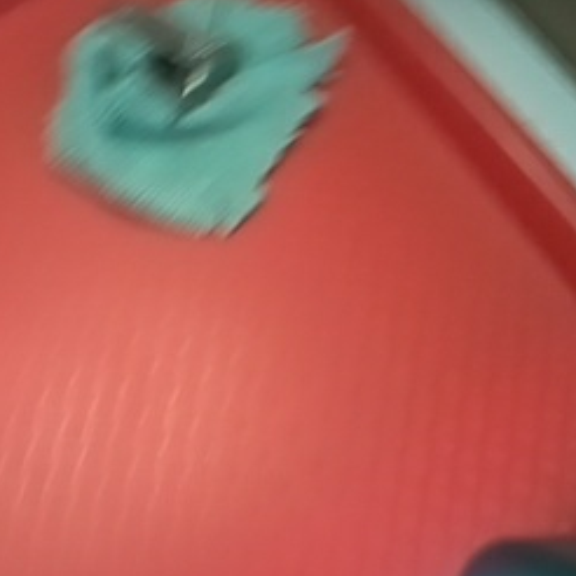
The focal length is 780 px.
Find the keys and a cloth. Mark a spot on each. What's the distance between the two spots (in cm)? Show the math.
Keys: at (172, 62), depth ≈ 26.5 cm
Cloth: at (181, 122), depth ≈ 26.4 cm
Offset across the image ≈ 2.2 cm
Depth offset = 26.5 − 26.4 = 0.1 cm
Total distance = √(offset across the image² + depth offset²) = √(2.2² + 0.1²) = 2.2 cm
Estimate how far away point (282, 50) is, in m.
0.274
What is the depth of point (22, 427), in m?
0.251
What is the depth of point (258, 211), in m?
0.267
